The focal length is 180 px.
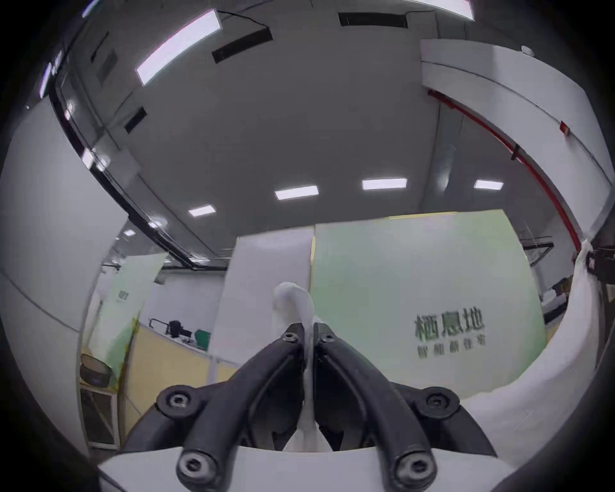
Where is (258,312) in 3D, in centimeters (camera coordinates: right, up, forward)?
(-22.0, -29.3, 76.2)

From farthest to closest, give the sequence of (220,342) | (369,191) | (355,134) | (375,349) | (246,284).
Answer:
(369,191) > (355,134) > (246,284) > (220,342) > (375,349)

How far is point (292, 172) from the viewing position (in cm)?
402.4

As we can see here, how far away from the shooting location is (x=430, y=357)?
45.6 centimetres

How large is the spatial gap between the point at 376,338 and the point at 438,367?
26.0 centimetres

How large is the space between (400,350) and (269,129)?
3.966m

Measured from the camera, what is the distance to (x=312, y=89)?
2.480 metres

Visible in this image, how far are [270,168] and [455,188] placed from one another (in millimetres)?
4376

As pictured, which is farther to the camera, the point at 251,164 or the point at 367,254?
the point at 251,164

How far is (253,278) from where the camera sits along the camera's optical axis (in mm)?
885

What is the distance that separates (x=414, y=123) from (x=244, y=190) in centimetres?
437.0

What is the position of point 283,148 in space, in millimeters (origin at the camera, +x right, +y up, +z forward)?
(-511, 2108, 3507)

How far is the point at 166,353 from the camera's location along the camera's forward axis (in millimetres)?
737

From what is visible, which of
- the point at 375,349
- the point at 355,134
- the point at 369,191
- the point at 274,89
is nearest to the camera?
the point at 375,349

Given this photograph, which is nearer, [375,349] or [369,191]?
[375,349]

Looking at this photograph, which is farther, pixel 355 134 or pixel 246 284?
pixel 355 134

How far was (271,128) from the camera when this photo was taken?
3133 mm

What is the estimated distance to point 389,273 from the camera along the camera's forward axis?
2.264 feet

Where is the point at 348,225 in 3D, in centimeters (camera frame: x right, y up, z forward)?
(20.3, 10.4, 89.1)

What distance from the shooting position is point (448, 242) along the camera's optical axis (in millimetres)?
668

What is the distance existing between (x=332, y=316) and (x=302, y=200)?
4.342 metres

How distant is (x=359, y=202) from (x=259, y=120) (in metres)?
3.209

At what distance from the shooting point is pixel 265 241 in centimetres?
101.1
